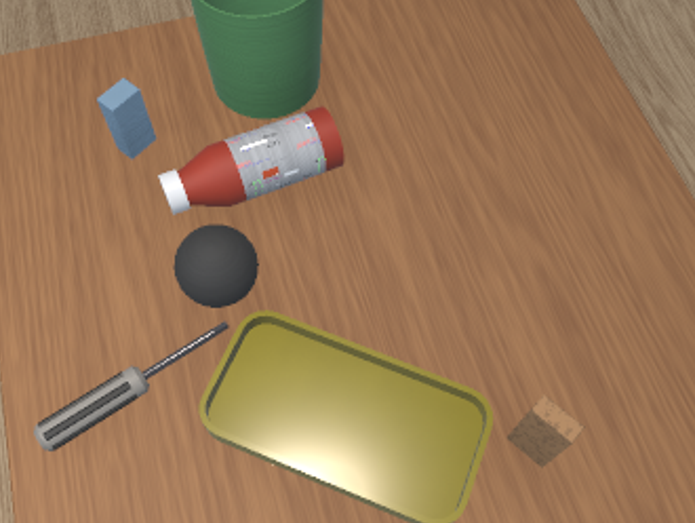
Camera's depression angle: 62 deg
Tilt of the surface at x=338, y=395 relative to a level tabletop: 0 deg
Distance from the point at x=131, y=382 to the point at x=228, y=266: 4 inches
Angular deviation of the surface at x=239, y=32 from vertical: 1 deg
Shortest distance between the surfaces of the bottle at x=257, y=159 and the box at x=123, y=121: 2 inches
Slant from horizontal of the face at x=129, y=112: 89 deg
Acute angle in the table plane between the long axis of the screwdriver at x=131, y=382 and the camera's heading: 51 deg
